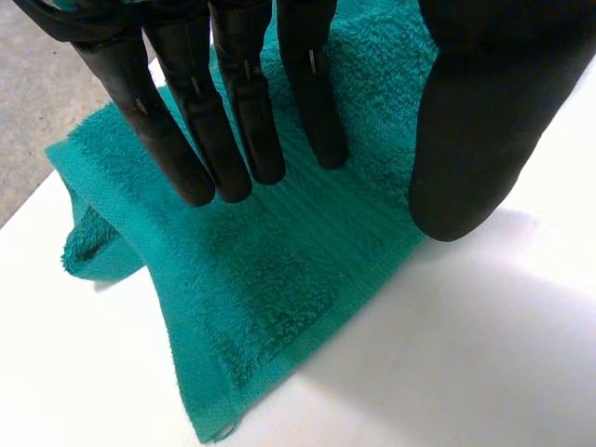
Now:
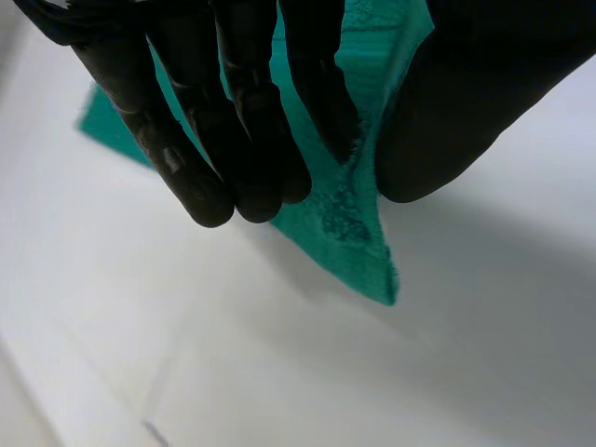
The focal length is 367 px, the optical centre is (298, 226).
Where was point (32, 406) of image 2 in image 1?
out of view
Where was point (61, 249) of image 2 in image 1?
out of view
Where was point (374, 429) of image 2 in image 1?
out of view
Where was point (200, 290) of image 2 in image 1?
out of view
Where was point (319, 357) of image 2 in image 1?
out of view
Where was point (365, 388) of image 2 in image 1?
out of view
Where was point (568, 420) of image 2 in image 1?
out of view
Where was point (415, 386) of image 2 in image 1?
out of view
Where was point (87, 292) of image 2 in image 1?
out of view
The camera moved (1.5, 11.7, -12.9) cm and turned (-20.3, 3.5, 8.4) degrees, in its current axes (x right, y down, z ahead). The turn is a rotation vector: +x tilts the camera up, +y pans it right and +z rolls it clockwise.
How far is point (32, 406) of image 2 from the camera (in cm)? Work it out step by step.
In image 1: out of view, so can't triangulate
Estimated depth ≈ 39.8 cm
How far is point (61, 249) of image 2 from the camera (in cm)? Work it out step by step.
In image 1: out of view, so can't triangulate
Estimated depth ≈ 43.5 cm
